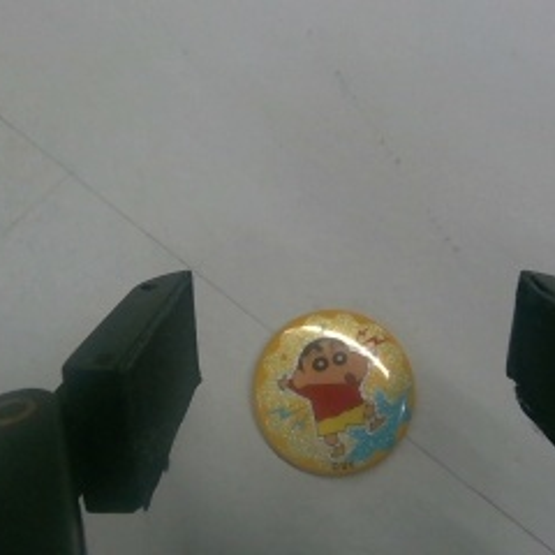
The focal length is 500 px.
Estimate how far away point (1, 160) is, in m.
0.17
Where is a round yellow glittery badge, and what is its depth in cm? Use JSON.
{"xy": [336, 387], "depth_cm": 13.7}
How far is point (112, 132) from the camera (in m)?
0.17
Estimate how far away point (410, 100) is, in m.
0.18
